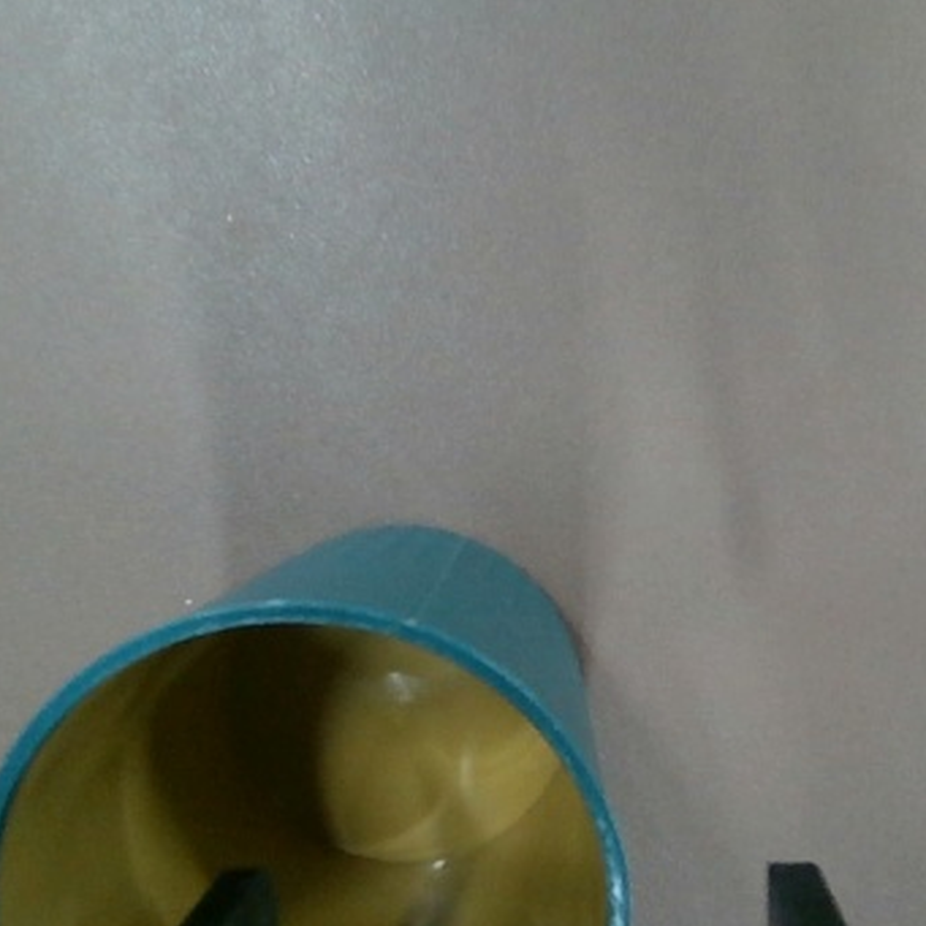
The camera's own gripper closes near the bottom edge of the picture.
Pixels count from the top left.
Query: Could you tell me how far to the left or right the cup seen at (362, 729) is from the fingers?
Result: Roughly 3.6 cm left.
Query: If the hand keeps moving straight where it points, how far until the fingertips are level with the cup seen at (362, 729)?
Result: Still 5.7 cm.
